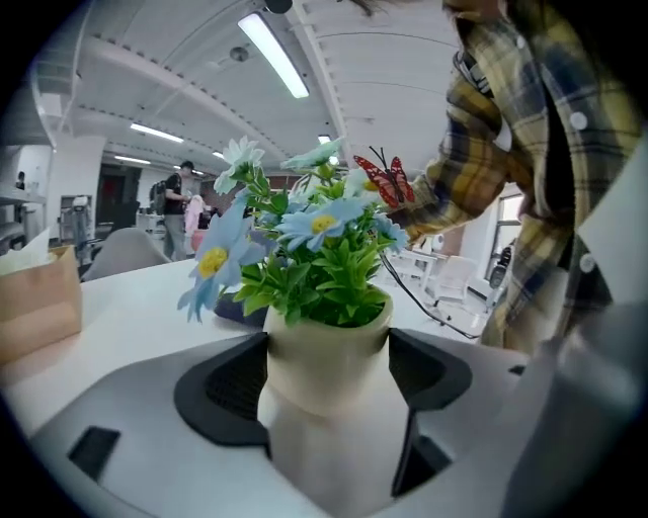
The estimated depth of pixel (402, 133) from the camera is 223 cm.
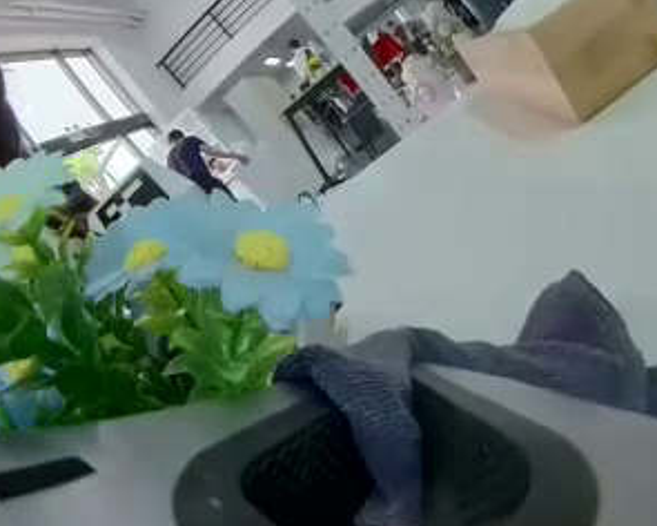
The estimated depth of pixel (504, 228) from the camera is 19 cm.
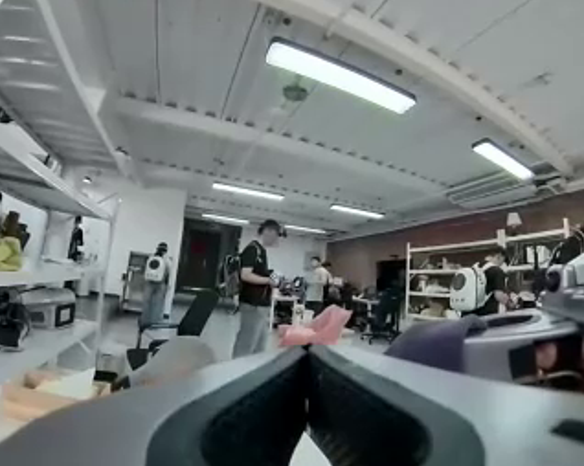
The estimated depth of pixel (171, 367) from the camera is 126 cm.
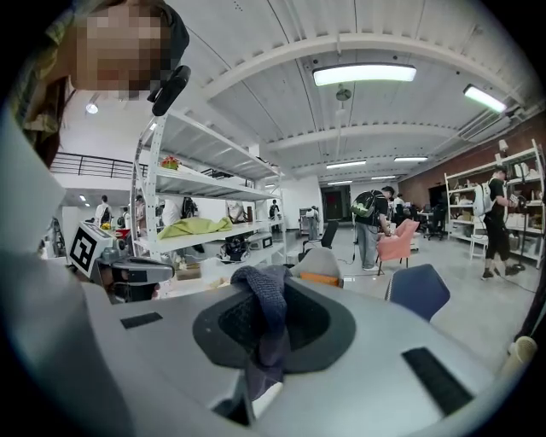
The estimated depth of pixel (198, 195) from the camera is 139 cm.
